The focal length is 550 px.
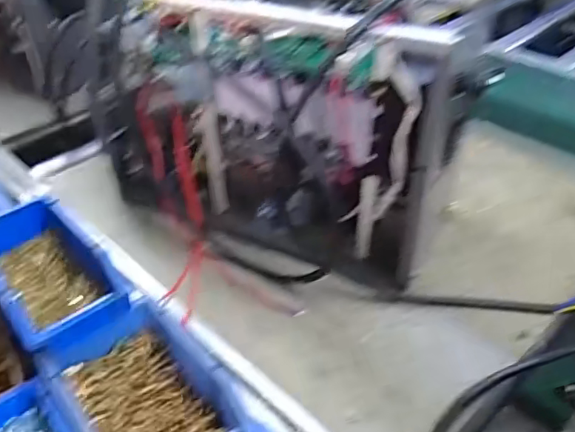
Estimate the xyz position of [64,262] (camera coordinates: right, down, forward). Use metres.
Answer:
(-0.232, 0.049, 0.560)

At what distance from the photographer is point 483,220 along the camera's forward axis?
0.787m

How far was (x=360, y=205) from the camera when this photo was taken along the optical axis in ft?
2.178

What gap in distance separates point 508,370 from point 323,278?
22.6cm

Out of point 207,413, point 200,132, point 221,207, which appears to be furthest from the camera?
point 221,207

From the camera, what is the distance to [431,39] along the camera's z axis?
0.504 m

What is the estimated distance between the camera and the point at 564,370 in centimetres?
53.3

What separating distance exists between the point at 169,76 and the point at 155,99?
43 millimetres

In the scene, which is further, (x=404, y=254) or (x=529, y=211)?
(x=529, y=211)

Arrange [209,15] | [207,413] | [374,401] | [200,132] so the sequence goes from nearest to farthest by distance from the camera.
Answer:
1. [207,413]
2. [374,401]
3. [209,15]
4. [200,132]

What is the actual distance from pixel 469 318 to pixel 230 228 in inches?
14.02

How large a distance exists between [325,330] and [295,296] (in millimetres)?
54

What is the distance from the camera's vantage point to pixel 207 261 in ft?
2.343

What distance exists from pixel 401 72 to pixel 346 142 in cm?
10.9

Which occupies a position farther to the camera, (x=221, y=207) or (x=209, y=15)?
(x=221, y=207)

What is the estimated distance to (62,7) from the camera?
1003 mm

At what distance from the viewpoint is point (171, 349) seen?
1.719 feet

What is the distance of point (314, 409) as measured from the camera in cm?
53.8

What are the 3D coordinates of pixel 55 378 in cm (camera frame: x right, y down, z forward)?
(-20.0, 14.0, 45.7)

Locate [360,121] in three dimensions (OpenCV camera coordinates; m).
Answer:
(0.079, -0.102, 0.603)

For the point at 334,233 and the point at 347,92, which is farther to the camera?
the point at 334,233

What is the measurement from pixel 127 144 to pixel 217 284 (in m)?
0.247

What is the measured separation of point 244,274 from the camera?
27.29 inches
